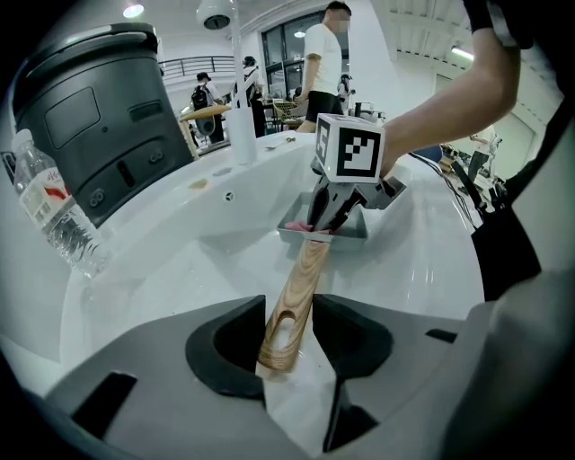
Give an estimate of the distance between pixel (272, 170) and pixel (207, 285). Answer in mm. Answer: 272 mm
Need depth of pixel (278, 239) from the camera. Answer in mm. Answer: 305 mm
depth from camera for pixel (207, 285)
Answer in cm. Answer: 13.8 cm
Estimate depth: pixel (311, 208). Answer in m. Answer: 0.254 m
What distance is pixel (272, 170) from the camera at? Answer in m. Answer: 0.306 m
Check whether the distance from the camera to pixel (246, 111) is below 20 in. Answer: Yes
